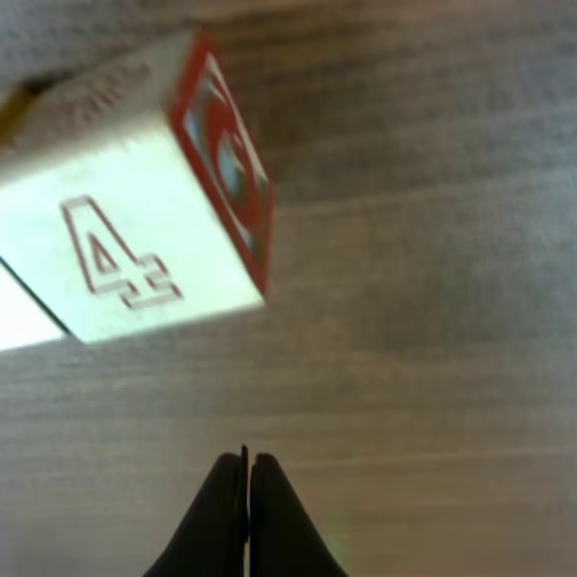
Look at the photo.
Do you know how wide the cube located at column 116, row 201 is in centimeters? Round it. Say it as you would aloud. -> Four centimetres
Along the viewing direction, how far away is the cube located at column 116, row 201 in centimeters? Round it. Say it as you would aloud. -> Six centimetres
